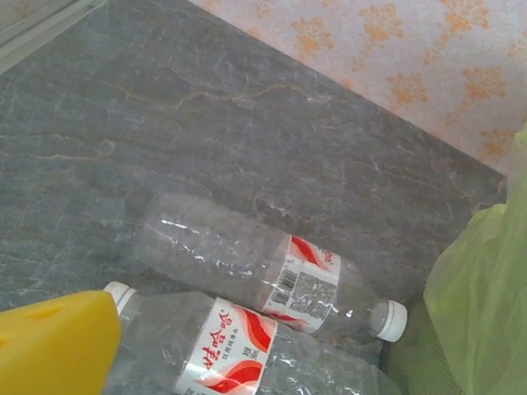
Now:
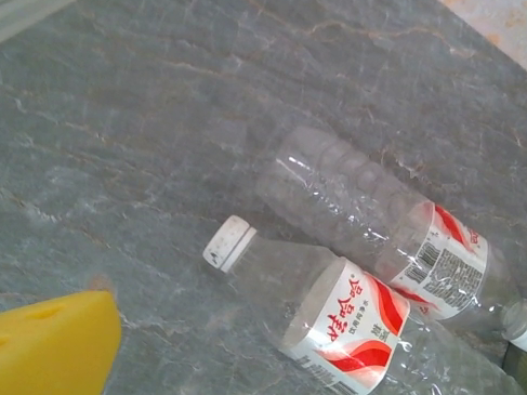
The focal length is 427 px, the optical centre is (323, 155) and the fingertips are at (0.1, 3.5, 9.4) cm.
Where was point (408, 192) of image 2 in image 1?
[267, 230]
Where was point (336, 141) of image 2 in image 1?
[198, 200]
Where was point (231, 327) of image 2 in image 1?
[127, 382]
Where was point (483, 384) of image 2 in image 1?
[345, 377]
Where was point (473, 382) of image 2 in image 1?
[336, 377]
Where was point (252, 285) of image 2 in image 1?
[142, 340]
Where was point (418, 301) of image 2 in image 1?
[289, 320]
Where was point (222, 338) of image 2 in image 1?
[119, 394]
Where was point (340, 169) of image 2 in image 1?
[204, 223]
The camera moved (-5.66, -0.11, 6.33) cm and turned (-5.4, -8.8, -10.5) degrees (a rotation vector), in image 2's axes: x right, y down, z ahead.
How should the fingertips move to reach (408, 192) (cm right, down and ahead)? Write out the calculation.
Match in image 1: (267, 230)
Lens distortion: small
With the camera's turn undone = (267, 230) rotated by (5.4, 8.8, 10.5) degrees = (324, 183)
Shift in x = 324 - 408 = -84 px
Pixels from centre = 324 - 323 = 1 px
Depth = (focal length * move right - pixels from centre * move ahead) / shift = (427 * (-5.66) - 1 * 6.33) / (-84) = (-2416.82 - 6.33) / (-84) = -2423.15 / (-84) = 28.8 cm
Right of the camera = (x - centre x) * depth / focal length = (408 - 323) * 28.8 / 427 = 5.7 cm
Down from the camera = (y - centre y) * depth / focal length = (192 - 155) * 28.8 / 427 = 2.5 cm
Offset = (right, down, depth) - fingertips = (5.7, 2.5, 28.8) - (0.1, 3.5, 9.4) = (5.6, -1.0, 19.4) cm
If I closed now, would that point be between the fingertips? no
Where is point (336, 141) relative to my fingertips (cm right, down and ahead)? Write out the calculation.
Match in image 1: (198, 200)
Lens distortion: small
With the camera's turn undone = (198, 200) rotated by (5.4, 8.8, 10.5) degrees = (264, 142)
Shift in x = 264 - 336 = -72 px
Pixels from centre = 264 - 323 = -59 px
Depth = (focal length * move right - pixels from centre * move ahead) / shift = (427 * (-5.66) - (-59) * 6.33) / (-72) = (-2416.82 - (-373.47)) / (-72) = -2043.35 / (-72) = 28.4 cm
Right of the camera = (x - centre x) * depth / focal length = (336 - 323) * 28.4 / 427 = 0.9 cm
Down from the camera = (y - centre y) * depth / focal length = (141 - 155) * 28.4 / 427 = -0.9 cm
Offset = (right, down, depth) - fingertips = (0.9, -0.9, 28.4) - (0.1, 3.5, 9.4) = (0.8, -4.4, 19.0) cm
If I closed now, would that point be between the fingertips? no
